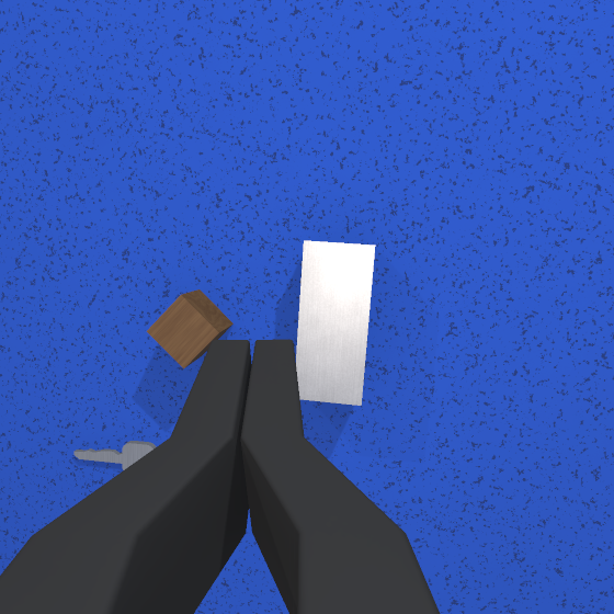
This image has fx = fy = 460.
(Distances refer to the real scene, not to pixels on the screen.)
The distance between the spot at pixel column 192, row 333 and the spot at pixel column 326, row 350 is 6.8 cm.
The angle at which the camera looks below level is 80 degrees.
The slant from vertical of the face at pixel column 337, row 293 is 90 degrees.
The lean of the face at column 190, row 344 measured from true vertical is 90 degrees.
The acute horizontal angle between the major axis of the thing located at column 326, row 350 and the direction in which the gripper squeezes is 86 degrees.
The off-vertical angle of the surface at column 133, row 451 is 90 degrees.
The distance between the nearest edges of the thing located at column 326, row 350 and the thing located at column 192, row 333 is 3.9 cm.
